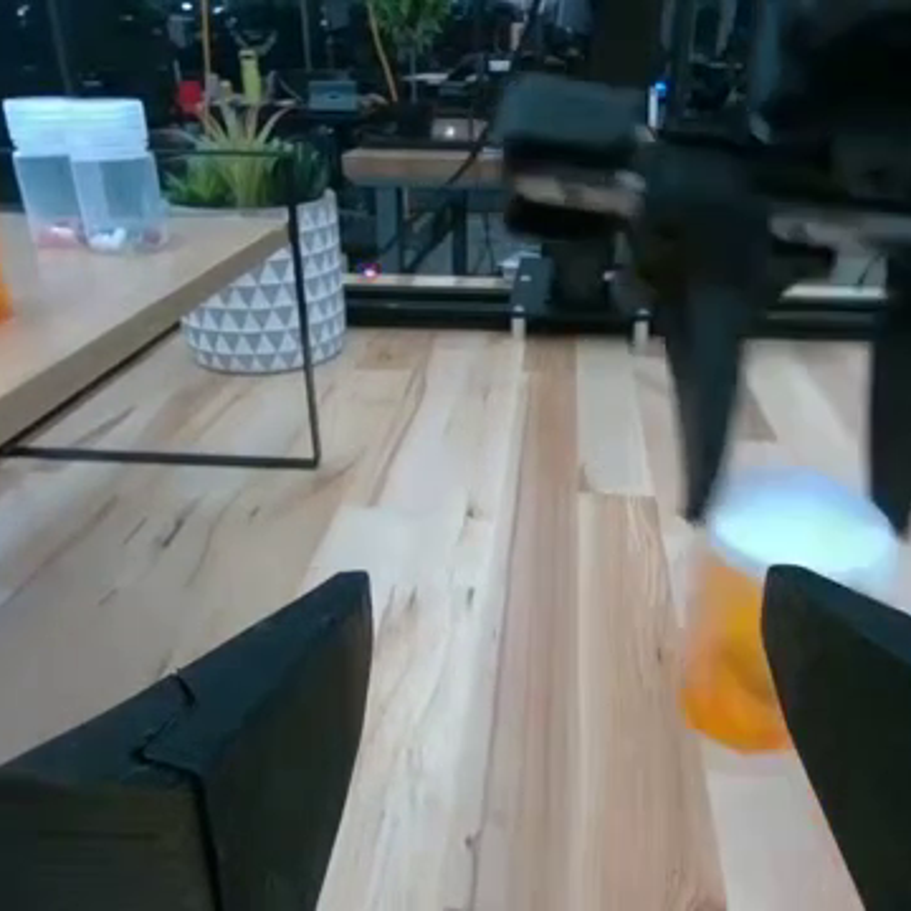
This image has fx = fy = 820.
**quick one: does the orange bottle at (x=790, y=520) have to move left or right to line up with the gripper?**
Left

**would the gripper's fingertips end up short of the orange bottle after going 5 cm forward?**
Yes

